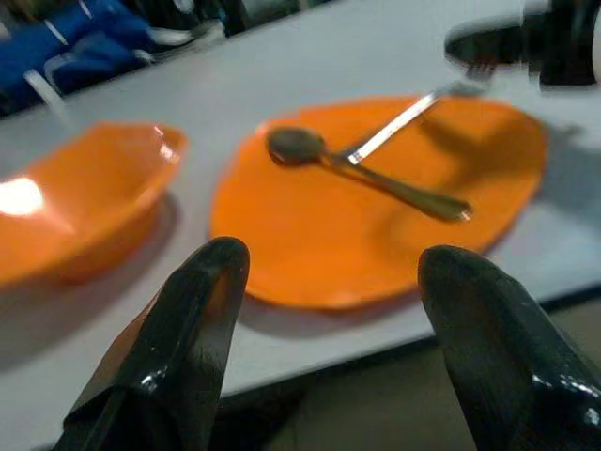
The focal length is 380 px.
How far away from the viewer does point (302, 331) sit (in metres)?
0.20

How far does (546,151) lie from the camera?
9.26 inches

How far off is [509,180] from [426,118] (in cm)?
10.2

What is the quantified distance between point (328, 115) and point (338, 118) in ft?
0.04

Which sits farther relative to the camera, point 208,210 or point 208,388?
point 208,210

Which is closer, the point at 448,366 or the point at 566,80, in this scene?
the point at 448,366

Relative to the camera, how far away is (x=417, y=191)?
0.25 meters

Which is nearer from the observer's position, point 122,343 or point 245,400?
point 122,343

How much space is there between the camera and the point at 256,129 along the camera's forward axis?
1.296 feet

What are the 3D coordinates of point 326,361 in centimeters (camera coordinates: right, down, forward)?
(1.1, 6.6, 19.1)

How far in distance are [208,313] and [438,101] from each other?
0.30 metres

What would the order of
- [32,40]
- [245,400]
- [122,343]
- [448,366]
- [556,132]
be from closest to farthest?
1. [122,343]
2. [448,366]
3. [245,400]
4. [556,132]
5. [32,40]

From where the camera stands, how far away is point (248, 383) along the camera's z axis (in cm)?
19.3

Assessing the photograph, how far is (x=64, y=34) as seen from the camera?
2.368ft

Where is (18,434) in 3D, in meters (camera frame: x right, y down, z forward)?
(-0.156, 0.112, 0.208)

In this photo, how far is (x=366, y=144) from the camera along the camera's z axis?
30.6 centimetres

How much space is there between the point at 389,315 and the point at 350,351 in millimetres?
28

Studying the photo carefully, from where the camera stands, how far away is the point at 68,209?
1.130 ft

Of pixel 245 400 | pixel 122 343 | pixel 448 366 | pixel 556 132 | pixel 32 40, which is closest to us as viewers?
pixel 122 343

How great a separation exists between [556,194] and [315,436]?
759 millimetres

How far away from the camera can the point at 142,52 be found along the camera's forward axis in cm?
79.1

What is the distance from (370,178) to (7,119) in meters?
0.80

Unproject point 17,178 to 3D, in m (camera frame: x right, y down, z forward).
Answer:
(-0.253, -0.045, 0.335)
